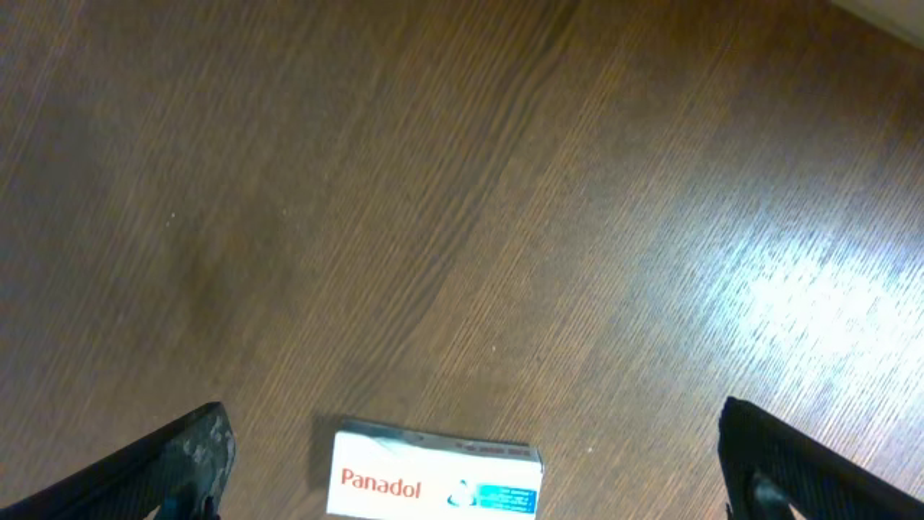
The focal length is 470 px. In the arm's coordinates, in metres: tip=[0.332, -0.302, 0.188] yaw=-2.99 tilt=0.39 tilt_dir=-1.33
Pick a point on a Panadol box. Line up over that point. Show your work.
Panadol box: at (432, 484)
Going straight down, the gripper lands at: (470, 302)
Error right in the picture ≈ -0.020 m
Error up in the picture ≈ -0.101 m
Picture right, in the arm's axes = (cos(yaw), sin(yaw)) = (cos(-2.99), sin(-2.99)) = (-0.989, -0.151)
Picture up, in the arm's axes = (-sin(yaw), cos(yaw)) = (0.151, -0.989)
Move = error right × picture right + error up × picture up = -0.020 × (-0.989, -0.151) + (-0.101) × (0.151, -0.989) = (0.005, 0.103) m
Target = tip + move = (0.332, -0.302) + (0.005, 0.103) = (0.337, -0.199) m
Distance to move = √(0.005² + 0.103²) = 0.103 m
Already lined up (within 0.02 m)? 0.103 ≥ 0.02, so no
